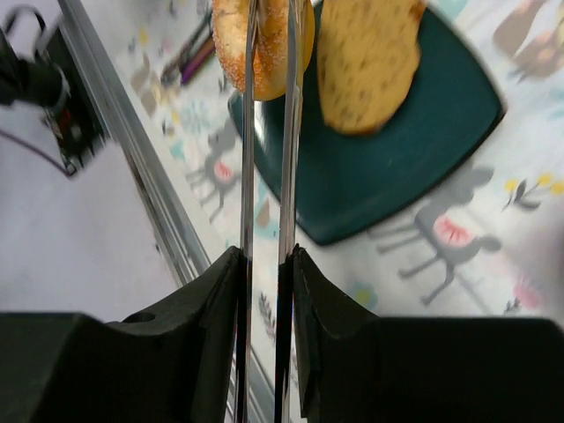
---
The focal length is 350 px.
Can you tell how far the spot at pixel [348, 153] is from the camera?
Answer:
11.0 inches
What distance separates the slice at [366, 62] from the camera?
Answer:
10.1 inches
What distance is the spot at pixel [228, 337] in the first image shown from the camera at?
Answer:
4.3 inches
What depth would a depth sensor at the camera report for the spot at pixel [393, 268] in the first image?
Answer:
11.0 inches
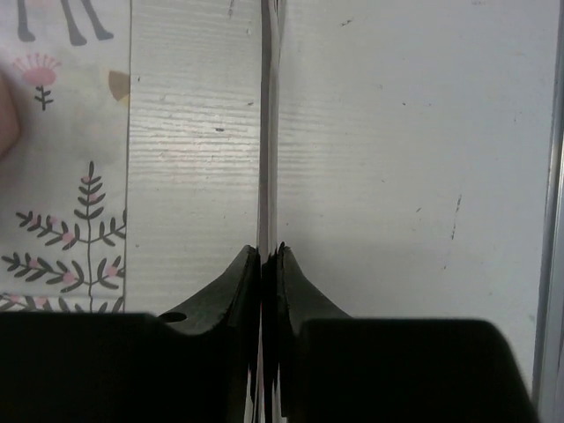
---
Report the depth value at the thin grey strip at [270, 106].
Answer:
7.5 inches
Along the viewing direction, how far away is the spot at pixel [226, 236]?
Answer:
7.5 inches
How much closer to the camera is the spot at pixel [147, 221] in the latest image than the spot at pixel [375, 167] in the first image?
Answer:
3.2 inches
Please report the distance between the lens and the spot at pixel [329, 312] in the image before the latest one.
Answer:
3.1 inches
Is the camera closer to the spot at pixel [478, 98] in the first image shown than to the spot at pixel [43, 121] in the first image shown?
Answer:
yes
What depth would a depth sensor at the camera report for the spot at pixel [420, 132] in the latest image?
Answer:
7.7 inches
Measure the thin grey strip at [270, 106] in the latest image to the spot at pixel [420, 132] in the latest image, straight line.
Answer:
3.4 inches
